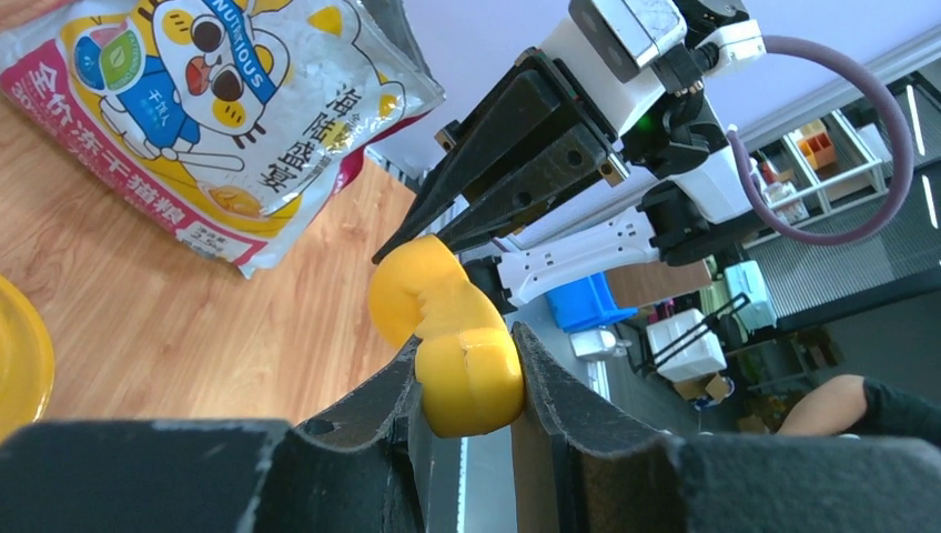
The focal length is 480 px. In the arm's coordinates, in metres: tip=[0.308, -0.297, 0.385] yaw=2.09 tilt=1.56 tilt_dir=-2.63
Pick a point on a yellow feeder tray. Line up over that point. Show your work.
Yellow feeder tray: at (28, 363)
Where the gripper would land: (116, 509)
Offset right in the picture ≈ -0.094 m
Offset up in the picture ≈ 0.077 m
Picture right, in the arm's axes = (cos(yaw), sin(yaw)) = (cos(2.09), sin(2.09)) = (-0.496, 0.868)
Picture up, in the arm's axes = (-sin(yaw), cos(yaw)) = (-0.868, -0.496)
Move = offset right × picture right + offset up × picture up = -0.094 × (-0.496, 0.868) + 0.077 × (-0.868, -0.496) = (-0.020, -0.120) m
Target = tip + move = (0.308, -0.297) + (-0.020, -0.120) = (0.288, -0.417) m
Length of the move = √((-0.020)² + (-0.120)²) = 0.122 m
Lined up to begin with (within 0.02 m)? 0.122 ≥ 0.02, so no
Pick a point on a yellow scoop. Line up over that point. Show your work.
Yellow scoop: at (455, 352)
Where the gripper would land: (116, 509)
Offset right in the picture ≈ -0.023 m (measured parallel to the ground, though from here the point appears right of the landing spot)
Offset up in the picture ≈ -0.025 m (measured parallel to the ground, though from here the point appears above the landing spot)
Picture right, in the arm's axes = (cos(yaw), sin(yaw)) = (cos(2.09), sin(2.09)) = (-0.496, 0.868)
Picture up, in the arm's axes = (-sin(yaw), cos(yaw)) = (-0.868, -0.496)
Move = offset right × picture right + offset up × picture up = -0.023 × (-0.496, 0.868) + (-0.025) × (-0.868, -0.496) = (0.033, -0.008) m
Target = tip + move = (0.308, -0.297) + (0.033, -0.008) = (0.341, -0.305) m
Length of the move = √(0.033² + (-0.008)²) = 0.034 m
Lined up to begin with (within 0.02 m)? 0.034 ≥ 0.02, so no
